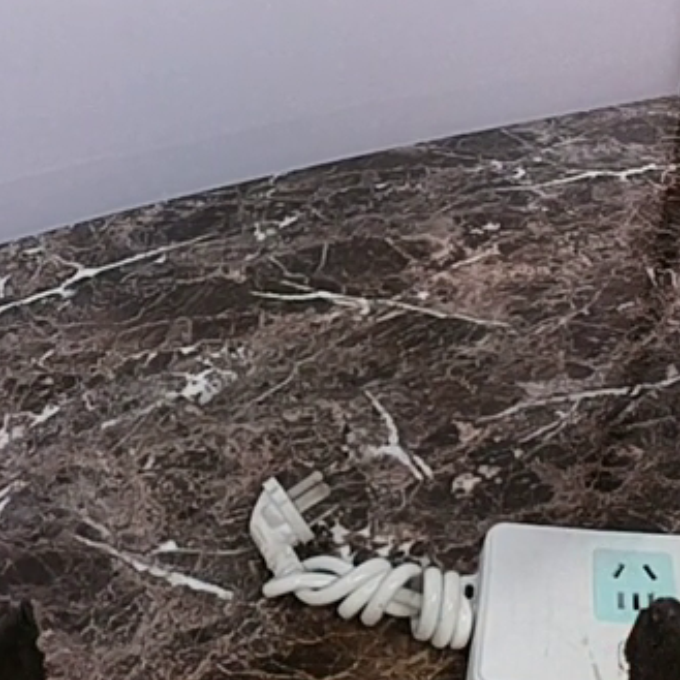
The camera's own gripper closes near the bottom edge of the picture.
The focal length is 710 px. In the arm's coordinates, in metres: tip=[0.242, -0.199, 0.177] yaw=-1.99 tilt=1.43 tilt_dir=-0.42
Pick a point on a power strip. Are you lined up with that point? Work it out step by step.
Power strip: at (563, 592)
Going straight down, the gripper lands: below the picture
Error right in the picture ≈ 0.084 m
Error up in the picture ≈ 0.093 m
Picture right, in the arm's axes = (cos(yaw), sin(yaw)) = (cos(-1.99), sin(-1.99)) = (-0.407, -0.913)
Picture up, in the arm's axes = (-sin(yaw), cos(yaw)) = (0.913, -0.407)
Move = error right × picture right + error up × picture up = 0.084 × (-0.407, -0.913) + 0.093 × (0.913, -0.407) = (0.051, -0.115) m
Goal = tip + move = (0.242, -0.199) + (0.051, -0.115) = (0.293, -0.314) m
Length of the move = √(0.051² + (-0.115)²) = 0.126 m
Lined up (within 0.02 m)? 0.126 ≥ 0.02, so no
